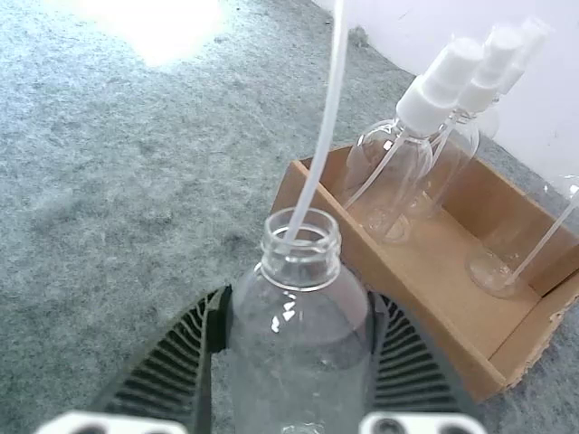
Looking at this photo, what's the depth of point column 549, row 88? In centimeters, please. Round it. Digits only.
42
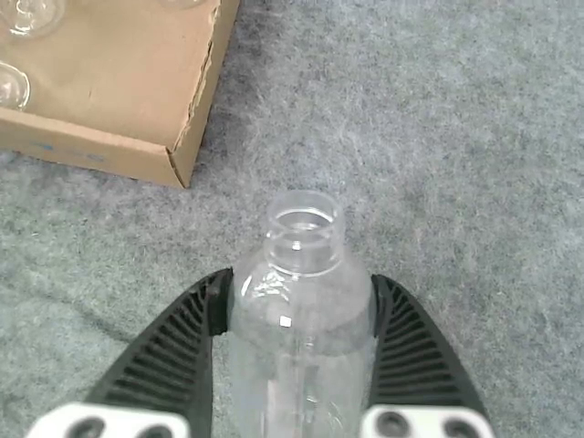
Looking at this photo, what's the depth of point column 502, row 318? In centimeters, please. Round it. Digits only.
22
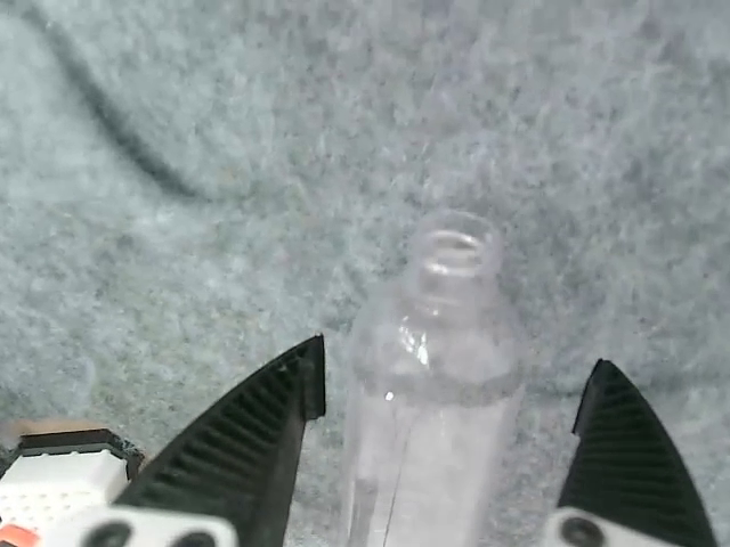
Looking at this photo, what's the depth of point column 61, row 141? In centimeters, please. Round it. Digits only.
13
